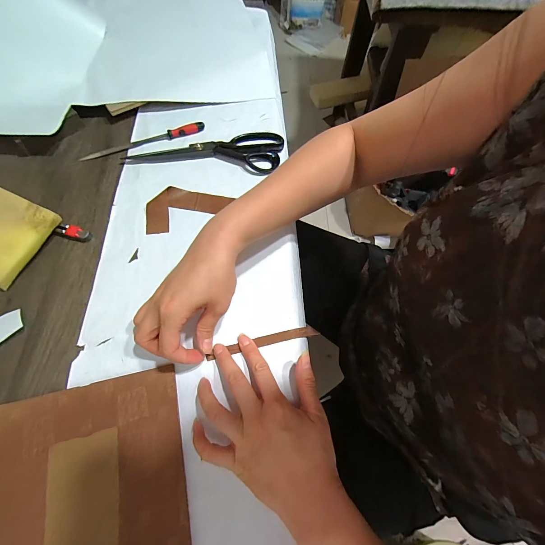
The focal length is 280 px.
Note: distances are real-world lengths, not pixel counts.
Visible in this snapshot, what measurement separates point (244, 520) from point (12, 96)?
624 mm

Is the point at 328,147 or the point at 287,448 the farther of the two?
the point at 328,147

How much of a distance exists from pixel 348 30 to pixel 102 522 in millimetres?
2621

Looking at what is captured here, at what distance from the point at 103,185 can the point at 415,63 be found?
954 mm

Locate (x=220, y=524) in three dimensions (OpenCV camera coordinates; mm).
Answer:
(-47, 230, 254)

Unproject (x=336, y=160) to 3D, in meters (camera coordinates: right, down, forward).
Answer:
(0.075, -0.131, 0.326)

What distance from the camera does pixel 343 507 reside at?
8.87 inches

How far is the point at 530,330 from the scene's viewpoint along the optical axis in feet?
0.599

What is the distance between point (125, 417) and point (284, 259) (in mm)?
253

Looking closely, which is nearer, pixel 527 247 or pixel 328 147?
pixel 527 247

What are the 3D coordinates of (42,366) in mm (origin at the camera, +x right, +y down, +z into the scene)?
(-250, 102, 302)

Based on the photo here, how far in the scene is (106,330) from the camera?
0.321m

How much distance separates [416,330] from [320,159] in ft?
0.703

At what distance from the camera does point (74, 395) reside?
290 mm

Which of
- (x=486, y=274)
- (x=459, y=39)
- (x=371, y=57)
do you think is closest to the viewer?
(x=486, y=274)

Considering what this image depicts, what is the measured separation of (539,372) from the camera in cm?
17.8

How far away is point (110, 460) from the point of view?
0.270m

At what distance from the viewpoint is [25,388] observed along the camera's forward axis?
291 mm

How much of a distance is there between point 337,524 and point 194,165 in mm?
460

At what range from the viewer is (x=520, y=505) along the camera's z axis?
0.185m

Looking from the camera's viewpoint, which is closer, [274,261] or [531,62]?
[531,62]

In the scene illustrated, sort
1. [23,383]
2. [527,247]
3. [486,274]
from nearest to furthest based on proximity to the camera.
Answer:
[527,247] < [486,274] < [23,383]

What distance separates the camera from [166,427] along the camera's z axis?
28.0 centimetres
